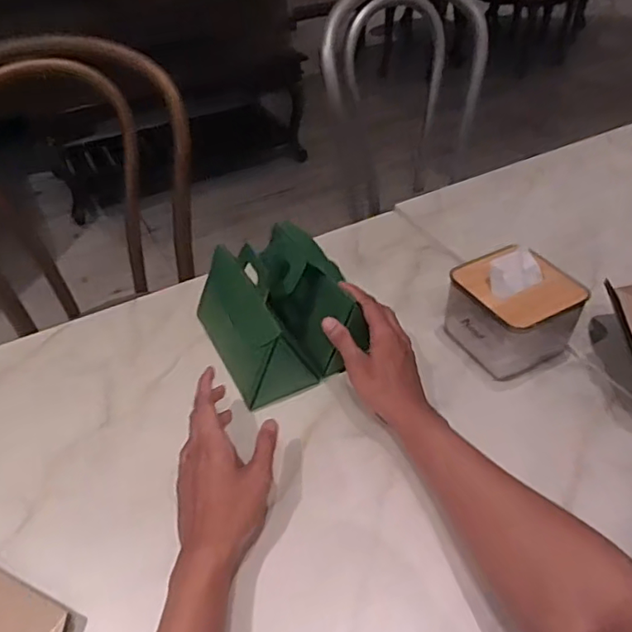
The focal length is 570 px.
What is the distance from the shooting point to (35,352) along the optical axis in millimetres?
672

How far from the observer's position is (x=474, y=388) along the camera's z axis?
2.016ft

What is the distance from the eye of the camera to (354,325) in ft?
1.939

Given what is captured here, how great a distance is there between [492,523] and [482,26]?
1036 mm

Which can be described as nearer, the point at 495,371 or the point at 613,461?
the point at 613,461

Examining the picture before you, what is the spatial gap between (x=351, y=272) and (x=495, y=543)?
1.343ft

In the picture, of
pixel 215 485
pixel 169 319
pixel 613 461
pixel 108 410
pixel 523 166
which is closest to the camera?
pixel 215 485

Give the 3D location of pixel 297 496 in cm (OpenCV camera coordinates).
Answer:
(-1.7, 16.7, 53.1)

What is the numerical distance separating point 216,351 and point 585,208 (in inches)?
23.57

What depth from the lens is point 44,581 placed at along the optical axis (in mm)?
479

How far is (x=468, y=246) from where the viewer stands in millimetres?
799

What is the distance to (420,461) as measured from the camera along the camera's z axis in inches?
20.54

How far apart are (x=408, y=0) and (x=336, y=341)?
2.668ft

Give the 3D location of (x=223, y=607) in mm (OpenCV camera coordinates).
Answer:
(-68, 216, 425)

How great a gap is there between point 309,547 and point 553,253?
52.5 cm

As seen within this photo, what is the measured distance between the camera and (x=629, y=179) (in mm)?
922

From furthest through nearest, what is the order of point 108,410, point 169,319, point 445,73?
point 445,73 > point 169,319 > point 108,410

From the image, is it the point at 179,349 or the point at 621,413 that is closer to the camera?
the point at 621,413

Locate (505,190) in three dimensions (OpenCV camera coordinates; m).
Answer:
(0.298, -0.197, 0.904)

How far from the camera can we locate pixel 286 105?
2241mm

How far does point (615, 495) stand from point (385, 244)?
42.3 centimetres

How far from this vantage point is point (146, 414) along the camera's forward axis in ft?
2.012

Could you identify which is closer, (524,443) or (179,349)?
(524,443)
